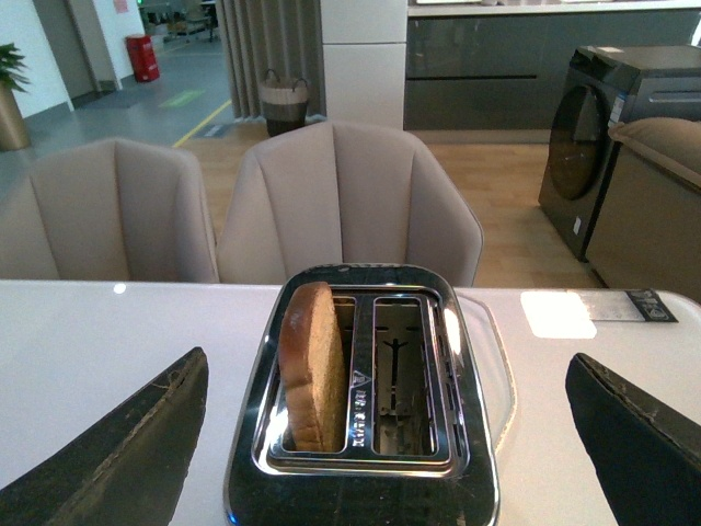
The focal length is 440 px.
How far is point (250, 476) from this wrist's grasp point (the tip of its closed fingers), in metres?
0.17

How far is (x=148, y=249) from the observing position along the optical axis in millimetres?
835

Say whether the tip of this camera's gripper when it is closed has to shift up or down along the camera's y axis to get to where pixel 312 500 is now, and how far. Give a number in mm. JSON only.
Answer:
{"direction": "down", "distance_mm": 93}

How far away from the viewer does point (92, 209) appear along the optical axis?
83.6 centimetres

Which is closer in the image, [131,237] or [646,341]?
[646,341]

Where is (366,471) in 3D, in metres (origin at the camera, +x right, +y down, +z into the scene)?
(0.008, 0.107, 0.227)

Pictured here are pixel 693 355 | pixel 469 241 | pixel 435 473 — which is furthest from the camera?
pixel 469 241

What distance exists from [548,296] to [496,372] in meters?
0.20

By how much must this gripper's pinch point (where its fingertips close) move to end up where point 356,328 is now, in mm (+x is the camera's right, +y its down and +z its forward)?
(-3, 23, 227)

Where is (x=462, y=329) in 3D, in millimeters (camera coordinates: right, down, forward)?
(84, 46, 328)

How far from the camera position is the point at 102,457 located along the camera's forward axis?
6.6 centimetres

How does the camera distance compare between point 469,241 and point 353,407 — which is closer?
point 353,407

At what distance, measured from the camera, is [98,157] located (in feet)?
2.70

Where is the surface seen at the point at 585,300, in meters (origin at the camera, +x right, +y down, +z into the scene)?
(0.353, 0.049, 0.652)

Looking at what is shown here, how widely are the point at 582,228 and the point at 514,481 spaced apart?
1.92 metres

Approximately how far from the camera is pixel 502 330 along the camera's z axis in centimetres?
60.2

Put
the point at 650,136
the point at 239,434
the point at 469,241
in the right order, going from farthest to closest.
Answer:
the point at 650,136 → the point at 469,241 → the point at 239,434

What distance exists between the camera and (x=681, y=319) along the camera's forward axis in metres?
0.61

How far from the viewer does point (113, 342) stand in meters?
0.61

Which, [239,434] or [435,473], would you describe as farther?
[239,434]

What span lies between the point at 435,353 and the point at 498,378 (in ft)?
0.86

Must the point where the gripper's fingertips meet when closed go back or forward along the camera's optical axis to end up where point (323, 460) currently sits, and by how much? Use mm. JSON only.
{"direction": "forward", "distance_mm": 135}

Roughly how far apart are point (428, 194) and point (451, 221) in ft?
0.23

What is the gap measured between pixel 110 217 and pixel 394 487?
0.82 m

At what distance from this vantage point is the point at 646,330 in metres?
0.60

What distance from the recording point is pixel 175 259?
2.646ft

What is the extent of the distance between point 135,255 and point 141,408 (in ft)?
2.85
